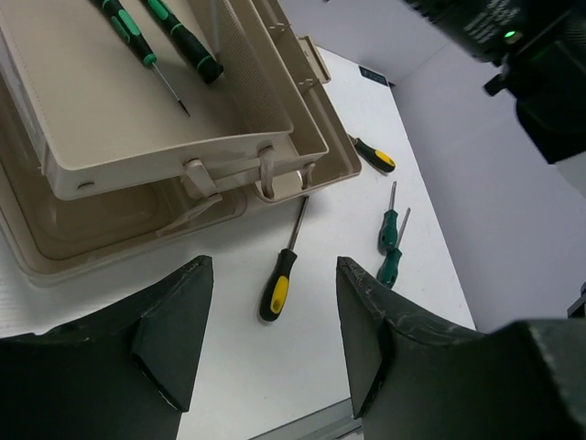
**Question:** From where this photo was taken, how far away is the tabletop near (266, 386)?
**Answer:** Roughly 17.6 inches from the viewpoint.

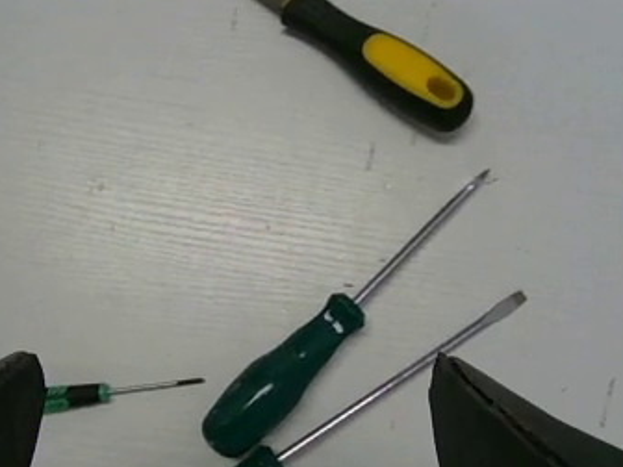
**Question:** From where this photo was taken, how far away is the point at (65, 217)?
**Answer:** Roughly 14.9 inches from the viewpoint.

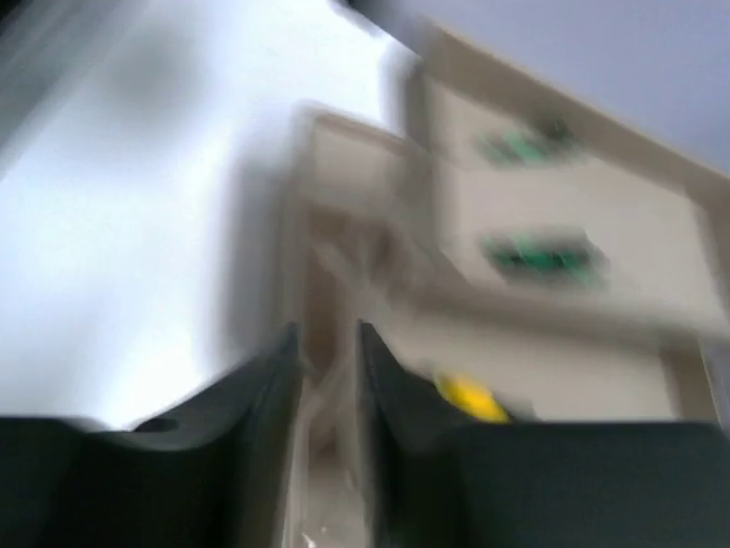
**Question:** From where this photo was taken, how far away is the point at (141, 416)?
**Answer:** Roughly 14.2 inches from the viewpoint.

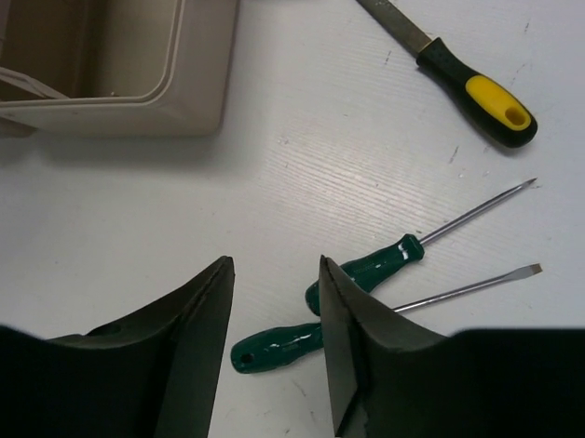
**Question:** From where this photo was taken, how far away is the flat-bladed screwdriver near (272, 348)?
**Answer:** Roughly 11.1 inches from the viewpoint.

